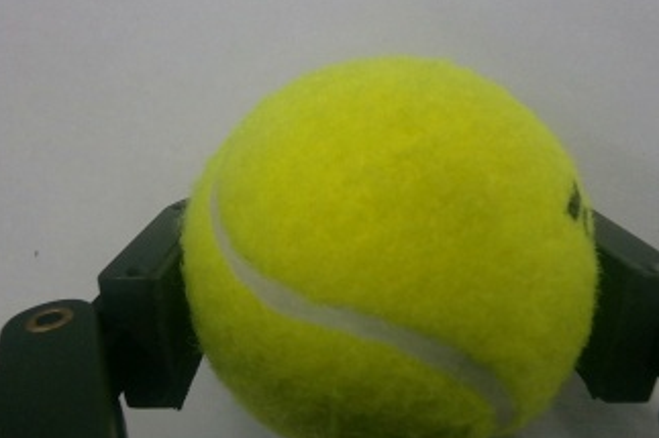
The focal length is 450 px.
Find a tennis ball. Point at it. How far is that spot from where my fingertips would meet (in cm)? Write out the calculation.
Where the fingertips would meet: at (375, 257), depth ~ 11.2 cm
Tennis ball: at (390, 267), depth ~ 5.4 cm
Ahead = object depth - fingertip depth = 5.4 - 11.2 = -5.8 cm
Right of the fingertips ~ -0.3 cm
Down from the fingertips ~ -0.2 cm
Straight-line distance = sqrt(ahead**2 + right**2 + down**2) = sqrt((-5.8)**2 + (-0.3)**2 + (-0.2)**2) = 5.8 cm
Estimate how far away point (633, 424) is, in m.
0.090
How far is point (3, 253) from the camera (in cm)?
14.4
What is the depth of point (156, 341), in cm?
7.4
